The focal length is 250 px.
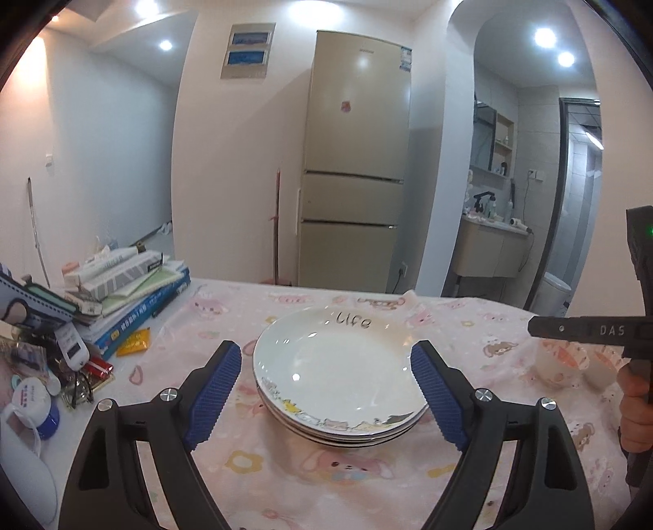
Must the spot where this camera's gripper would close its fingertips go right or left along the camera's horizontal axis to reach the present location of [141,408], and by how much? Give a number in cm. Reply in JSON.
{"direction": "left", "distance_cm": 6.0}

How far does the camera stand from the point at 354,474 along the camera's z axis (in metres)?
0.173

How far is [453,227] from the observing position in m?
1.437

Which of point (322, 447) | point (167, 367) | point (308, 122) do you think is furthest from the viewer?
point (308, 122)

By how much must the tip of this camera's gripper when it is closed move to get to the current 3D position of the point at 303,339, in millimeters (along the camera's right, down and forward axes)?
(-30, 54, 203)

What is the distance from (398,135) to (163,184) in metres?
3.404

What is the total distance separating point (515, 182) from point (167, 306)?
2.688 m

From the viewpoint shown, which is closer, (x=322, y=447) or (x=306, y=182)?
(x=322, y=447)

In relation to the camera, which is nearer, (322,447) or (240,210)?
(322,447)

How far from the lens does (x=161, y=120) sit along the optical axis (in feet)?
7.972

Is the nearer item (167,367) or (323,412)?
(323,412)

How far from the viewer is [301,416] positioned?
0.206m

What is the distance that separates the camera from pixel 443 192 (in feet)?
4.386

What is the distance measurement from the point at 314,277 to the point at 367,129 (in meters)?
0.823

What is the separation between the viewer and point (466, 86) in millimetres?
1054

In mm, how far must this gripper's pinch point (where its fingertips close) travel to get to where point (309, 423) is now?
111

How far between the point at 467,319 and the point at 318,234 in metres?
0.920

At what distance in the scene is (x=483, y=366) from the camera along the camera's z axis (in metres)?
0.321

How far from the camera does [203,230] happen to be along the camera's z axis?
1.606 metres

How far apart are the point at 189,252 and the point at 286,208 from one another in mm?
835

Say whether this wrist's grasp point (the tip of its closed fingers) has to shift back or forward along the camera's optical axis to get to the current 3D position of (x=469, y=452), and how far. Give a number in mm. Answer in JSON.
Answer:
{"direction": "back", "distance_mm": 85}

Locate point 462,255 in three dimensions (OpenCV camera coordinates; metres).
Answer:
(0.960, -0.139, 1.584)

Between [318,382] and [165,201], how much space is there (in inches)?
157.25

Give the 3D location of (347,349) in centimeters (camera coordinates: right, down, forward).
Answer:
(2.9, 10.3, 33.5)

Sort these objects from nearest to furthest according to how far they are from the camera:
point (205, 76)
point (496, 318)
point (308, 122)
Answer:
1. point (496, 318)
2. point (308, 122)
3. point (205, 76)

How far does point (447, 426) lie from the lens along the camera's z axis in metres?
0.068

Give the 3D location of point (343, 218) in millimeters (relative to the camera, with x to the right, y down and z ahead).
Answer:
(87, -283, 1248)
